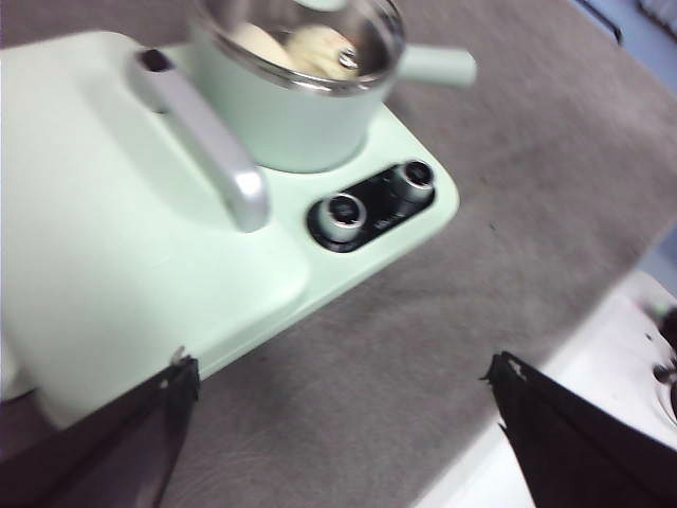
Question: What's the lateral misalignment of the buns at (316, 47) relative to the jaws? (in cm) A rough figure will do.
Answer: 2 centimeters to the left

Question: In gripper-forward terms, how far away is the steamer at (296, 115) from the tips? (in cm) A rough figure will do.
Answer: 24 centimeters

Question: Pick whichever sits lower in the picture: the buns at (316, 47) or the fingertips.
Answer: the fingertips

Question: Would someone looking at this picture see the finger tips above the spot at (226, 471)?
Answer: yes

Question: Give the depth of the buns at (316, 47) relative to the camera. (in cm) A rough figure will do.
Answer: 34 centimeters

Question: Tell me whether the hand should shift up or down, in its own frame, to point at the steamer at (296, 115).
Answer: up

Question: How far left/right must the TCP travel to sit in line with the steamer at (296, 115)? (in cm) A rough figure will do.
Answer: 4 centimeters to the left

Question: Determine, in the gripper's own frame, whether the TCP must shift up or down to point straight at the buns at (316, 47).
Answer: up

